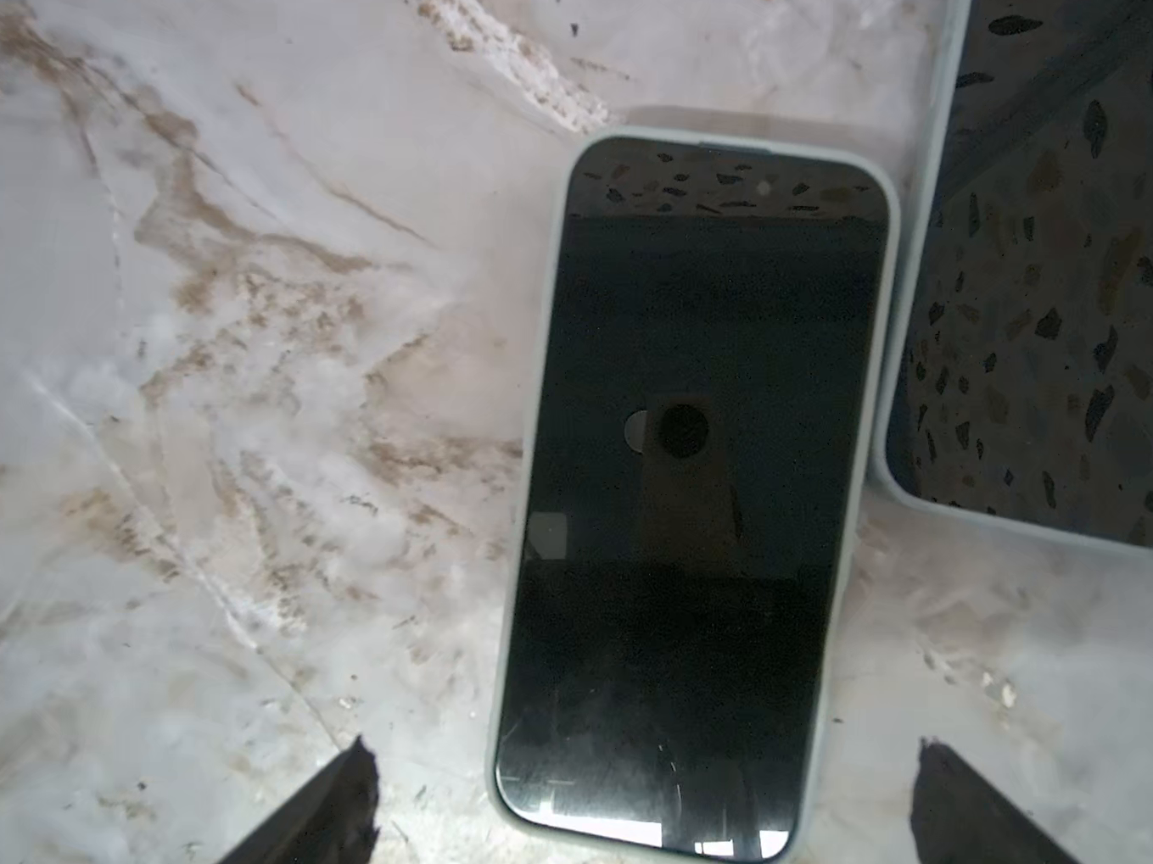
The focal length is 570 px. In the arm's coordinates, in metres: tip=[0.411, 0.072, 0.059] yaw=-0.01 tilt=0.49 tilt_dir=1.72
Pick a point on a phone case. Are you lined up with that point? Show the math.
Phone case: pixel (869, 165)
Going straight down, the gripper lands at: (651, 693)
Gap right in the image ≈ 0.047 m
Gap up in the image ≈ 0.107 m
Image right, in the arm's axes = (cos(yaw), sin(yaw)) = (cos(-0.01), sin(-0.01)) = (1.000, -0.010)
Image up, in the arm's axes = (-sin(yaw), cos(yaw)) = (0.010, 1.000)
Move = gap right × image right + gap up × image up = 0.047 × (1.000, -0.010) + 0.107 × (0.010, 1.000) = (0.048, 0.107) m
New position = tip + move = (0.411, 0.072) + (0.048, 0.107) = (0.459, 0.179) m
Distance to move = √(0.048² + 0.107²) = 0.117 m
Lined up (within 0.02 m)? 0.117 ≥ 0.02, so no
